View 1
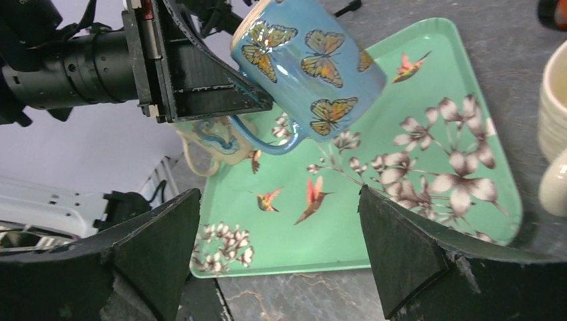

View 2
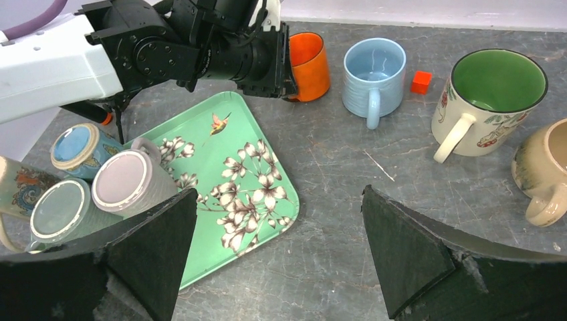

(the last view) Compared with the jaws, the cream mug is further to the right in the image.
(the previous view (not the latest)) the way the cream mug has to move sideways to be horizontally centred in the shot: left.
